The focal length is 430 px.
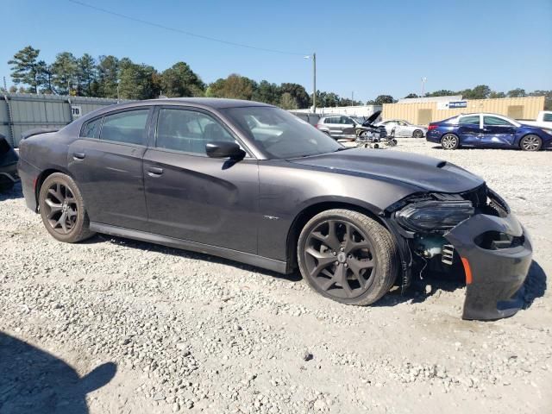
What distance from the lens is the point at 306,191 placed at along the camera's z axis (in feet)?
10.3

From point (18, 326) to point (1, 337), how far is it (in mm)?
148

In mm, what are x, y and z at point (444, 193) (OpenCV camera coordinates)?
(1175, -93, 2963)

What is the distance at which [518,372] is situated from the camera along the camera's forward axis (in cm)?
235

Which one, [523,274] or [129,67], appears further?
[129,67]

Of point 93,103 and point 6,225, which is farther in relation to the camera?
point 93,103

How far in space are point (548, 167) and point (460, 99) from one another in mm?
47447

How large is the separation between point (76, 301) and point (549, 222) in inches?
212

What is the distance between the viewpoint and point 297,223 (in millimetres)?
3270

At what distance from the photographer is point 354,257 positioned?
3.09m

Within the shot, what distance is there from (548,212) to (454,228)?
3950 millimetres

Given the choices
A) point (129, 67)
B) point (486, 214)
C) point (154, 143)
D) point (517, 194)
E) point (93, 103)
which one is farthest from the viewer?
point (129, 67)

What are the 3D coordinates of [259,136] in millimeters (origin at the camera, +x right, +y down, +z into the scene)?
(-144, -600, 3631)

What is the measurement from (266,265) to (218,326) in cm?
70

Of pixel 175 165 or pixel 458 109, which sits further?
pixel 458 109

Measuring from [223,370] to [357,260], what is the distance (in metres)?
1.24

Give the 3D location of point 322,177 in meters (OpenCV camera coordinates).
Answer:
(0.34, -0.22, 3.13)

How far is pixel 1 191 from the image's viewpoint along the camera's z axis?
7.14 metres

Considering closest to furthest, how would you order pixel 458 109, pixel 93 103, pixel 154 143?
1. pixel 154 143
2. pixel 93 103
3. pixel 458 109

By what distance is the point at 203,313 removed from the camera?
306 cm

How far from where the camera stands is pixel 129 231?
4.12 meters

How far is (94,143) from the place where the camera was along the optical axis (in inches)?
169

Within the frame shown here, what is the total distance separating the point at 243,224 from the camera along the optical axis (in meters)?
3.41
